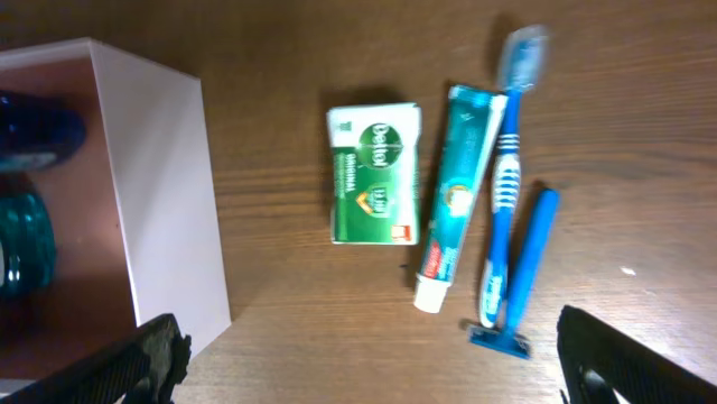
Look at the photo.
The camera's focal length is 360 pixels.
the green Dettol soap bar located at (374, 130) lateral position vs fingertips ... right: 1 centimeter
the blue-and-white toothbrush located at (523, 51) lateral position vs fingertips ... right: 10 centimeters
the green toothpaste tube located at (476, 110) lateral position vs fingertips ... right: 8 centimeters
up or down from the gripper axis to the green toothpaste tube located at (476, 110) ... up
